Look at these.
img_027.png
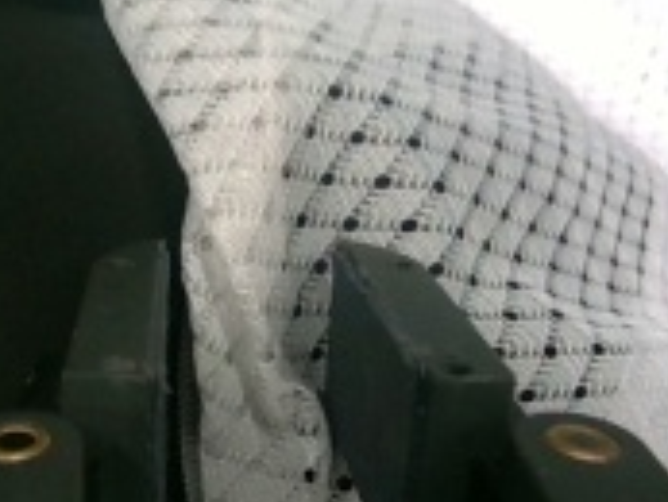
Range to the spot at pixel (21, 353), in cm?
roughly 13 cm

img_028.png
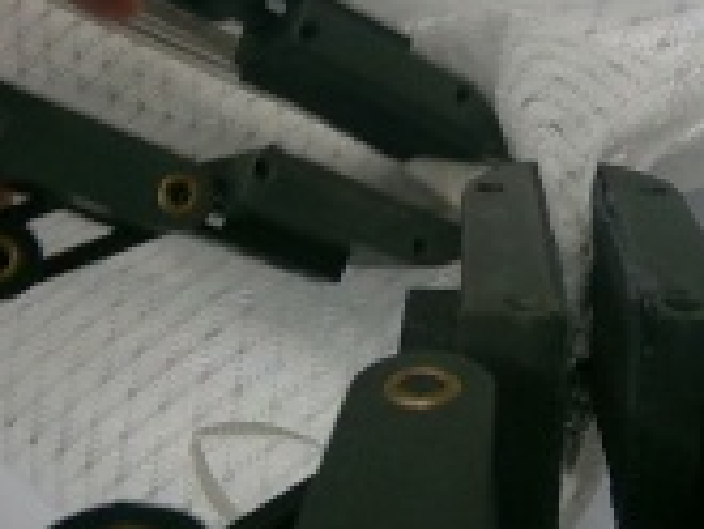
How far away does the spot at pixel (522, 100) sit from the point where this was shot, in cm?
roughly 15 cm

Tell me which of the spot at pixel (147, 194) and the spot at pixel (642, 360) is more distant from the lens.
the spot at pixel (147, 194)

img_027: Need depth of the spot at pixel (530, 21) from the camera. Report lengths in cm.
roughly 25 cm

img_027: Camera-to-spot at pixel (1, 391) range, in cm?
roughly 12 cm

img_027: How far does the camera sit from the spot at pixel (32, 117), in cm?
roughly 13 cm

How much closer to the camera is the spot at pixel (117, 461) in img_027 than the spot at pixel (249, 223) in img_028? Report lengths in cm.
6 cm

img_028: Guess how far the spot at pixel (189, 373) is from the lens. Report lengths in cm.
roughly 17 cm

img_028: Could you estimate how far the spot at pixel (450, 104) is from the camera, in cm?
roughly 14 cm

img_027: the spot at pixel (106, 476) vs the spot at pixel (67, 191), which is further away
the spot at pixel (67, 191)

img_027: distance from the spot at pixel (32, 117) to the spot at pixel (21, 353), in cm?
roughly 4 cm

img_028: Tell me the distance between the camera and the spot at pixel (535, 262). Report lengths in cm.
roughly 8 cm

